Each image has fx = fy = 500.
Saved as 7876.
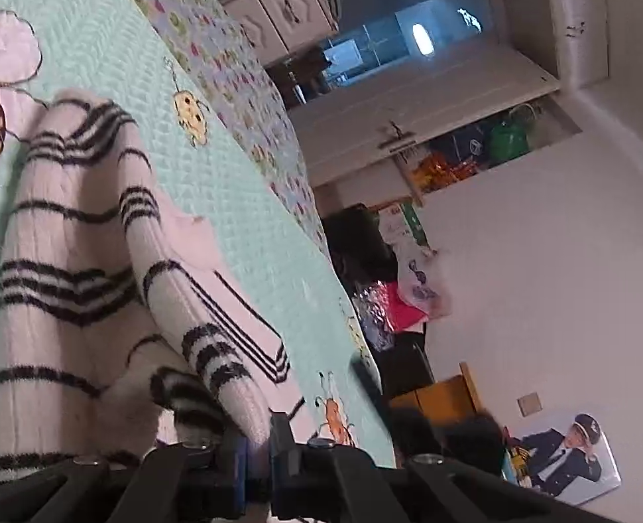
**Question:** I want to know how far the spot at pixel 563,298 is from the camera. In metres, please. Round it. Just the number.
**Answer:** 2.0

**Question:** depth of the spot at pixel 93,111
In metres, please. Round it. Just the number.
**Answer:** 0.3

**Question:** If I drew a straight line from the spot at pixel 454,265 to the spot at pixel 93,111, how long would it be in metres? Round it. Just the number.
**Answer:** 2.2

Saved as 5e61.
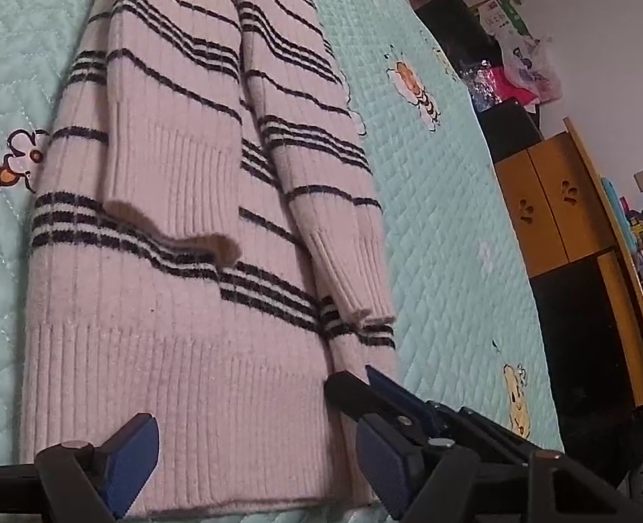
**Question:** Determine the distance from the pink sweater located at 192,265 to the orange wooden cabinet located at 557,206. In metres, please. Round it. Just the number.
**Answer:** 1.4

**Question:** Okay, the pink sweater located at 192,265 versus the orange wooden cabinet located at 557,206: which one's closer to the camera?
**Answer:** pink sweater

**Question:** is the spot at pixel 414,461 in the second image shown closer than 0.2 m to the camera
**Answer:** Yes.

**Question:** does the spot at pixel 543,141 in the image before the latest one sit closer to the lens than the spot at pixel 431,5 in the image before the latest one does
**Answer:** Yes.

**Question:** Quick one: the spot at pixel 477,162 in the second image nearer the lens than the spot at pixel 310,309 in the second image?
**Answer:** No.

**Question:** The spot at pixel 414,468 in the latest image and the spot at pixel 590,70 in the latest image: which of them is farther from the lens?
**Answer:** spot at pixel 590,70 in the latest image

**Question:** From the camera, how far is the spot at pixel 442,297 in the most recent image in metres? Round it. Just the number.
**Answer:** 0.5

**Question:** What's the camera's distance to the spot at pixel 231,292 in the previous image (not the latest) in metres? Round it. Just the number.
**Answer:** 0.4

